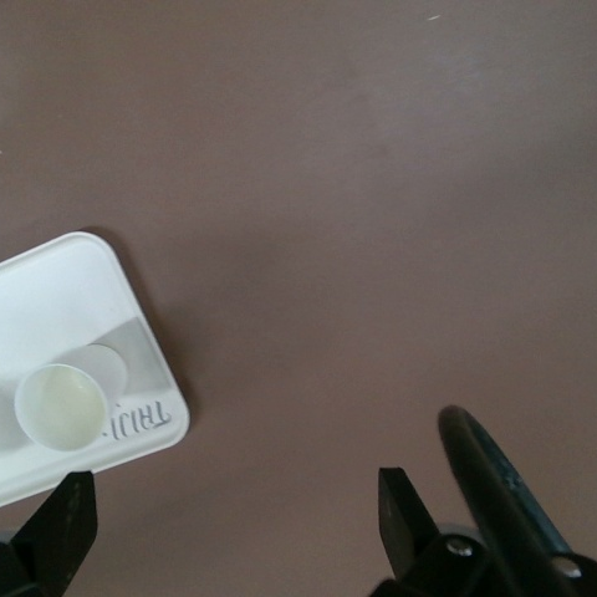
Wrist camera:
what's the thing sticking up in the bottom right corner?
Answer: It's a black piece of the gripper hardware, with a curved bar and some screws showing.
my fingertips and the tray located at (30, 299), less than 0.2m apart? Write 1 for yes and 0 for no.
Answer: 0
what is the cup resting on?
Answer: The cup is on a white tray with rounded corners.
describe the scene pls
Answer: A plain brown surface fills most of the view, with a white tray cut off by the left edge. A white cup with something pale in it sits on the tray, next to some printed lettering. Black gripper parts show along the bottom of the frame.
